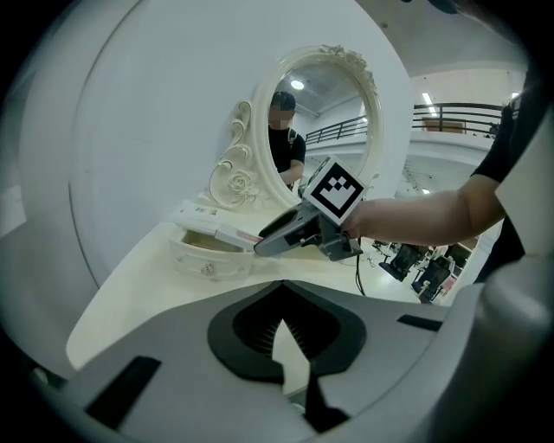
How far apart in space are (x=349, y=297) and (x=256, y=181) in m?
0.369

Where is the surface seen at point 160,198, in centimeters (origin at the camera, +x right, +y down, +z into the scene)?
(-37.3, -6.8, 33.1)

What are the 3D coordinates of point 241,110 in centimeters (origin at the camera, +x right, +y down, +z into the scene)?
(-9.9, -30.1, 28.9)

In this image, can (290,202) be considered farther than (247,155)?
Yes

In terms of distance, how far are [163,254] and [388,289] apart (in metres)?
0.754

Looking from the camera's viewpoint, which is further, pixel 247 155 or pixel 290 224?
pixel 247 155

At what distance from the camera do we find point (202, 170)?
34.4cm

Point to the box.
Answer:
(235, 238)

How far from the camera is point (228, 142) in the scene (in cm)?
33.0

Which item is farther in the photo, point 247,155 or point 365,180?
point 365,180

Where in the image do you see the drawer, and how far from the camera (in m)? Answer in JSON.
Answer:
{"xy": [204, 256], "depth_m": 0.225}

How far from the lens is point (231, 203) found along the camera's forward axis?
1.262 feet

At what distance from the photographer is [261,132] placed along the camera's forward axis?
12.78 inches

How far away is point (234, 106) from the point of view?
0.298 m

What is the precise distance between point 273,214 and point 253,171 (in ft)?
0.506

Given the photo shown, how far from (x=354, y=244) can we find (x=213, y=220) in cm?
31.4

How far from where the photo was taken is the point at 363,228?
0.634 ft

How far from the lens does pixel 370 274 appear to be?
475 millimetres

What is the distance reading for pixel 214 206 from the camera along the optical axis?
37.0 centimetres
